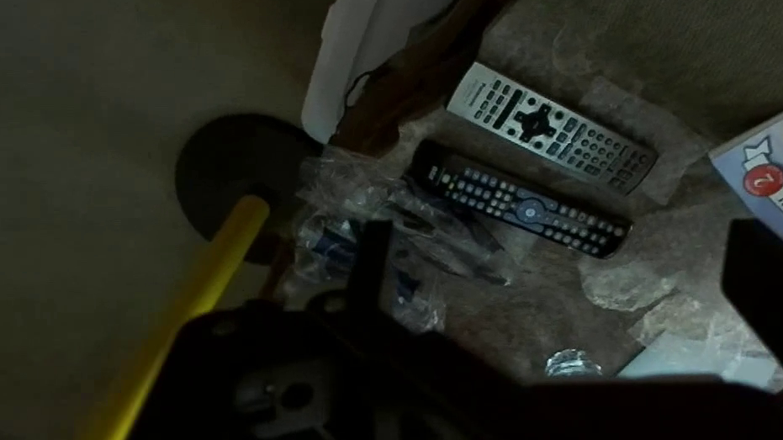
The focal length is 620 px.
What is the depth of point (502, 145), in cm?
54.9
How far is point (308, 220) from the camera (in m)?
0.561
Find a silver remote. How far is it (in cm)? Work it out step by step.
Position in the image: (494, 101)
Endpoints: (540, 155), (564, 107)
Size in the image = √((564 - 540)² + (155 - 107)²) = 54 px
Actual size ≈ 4.7 cm
Distance from the camera = focal length × actual size / size in the image = 620 × 4.7 / 54 = 54.0 cm
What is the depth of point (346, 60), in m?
0.999
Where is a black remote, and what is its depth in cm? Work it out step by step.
Position in the image: (479, 188)
Endpoints: (413, 160), (619, 244)
Size in the image = √((619 - 413)² + (244 - 160)²) = 222 px
Actual size ≈ 21.1 cm
Distance from the camera = focal length × actual size / size in the image = 620 × 21.1 / 222 = 58.9 cm
